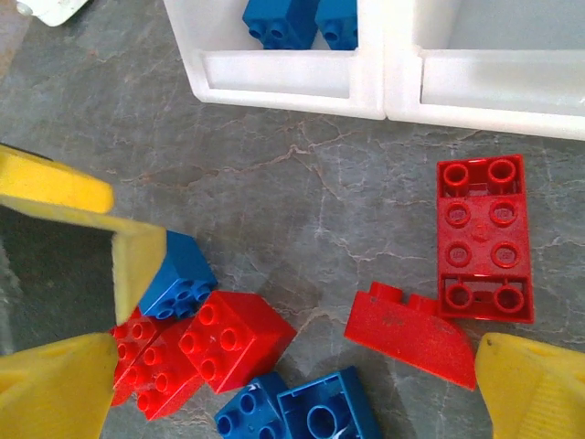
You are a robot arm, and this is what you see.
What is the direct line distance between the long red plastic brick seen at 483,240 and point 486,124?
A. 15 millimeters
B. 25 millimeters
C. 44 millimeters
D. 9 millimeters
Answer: C. 44 millimeters
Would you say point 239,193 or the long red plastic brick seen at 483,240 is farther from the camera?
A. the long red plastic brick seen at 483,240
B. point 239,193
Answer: B. point 239,193
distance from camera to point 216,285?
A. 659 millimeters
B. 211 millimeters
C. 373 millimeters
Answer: B. 211 millimeters
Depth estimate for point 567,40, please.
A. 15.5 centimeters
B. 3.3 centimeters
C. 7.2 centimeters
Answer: A. 15.5 centimeters
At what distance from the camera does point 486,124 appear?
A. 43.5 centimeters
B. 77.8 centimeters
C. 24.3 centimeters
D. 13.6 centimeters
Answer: D. 13.6 centimeters
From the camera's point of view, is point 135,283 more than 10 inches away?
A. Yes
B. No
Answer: B. No
